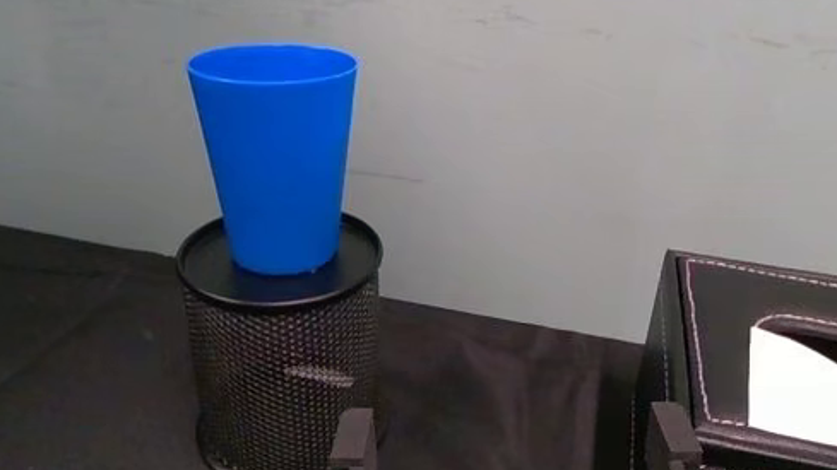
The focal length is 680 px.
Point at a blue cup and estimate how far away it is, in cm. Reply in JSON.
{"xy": [274, 103], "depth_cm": 22.5}
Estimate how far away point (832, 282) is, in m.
0.289
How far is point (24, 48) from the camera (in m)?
0.757
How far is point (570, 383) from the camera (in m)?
0.368
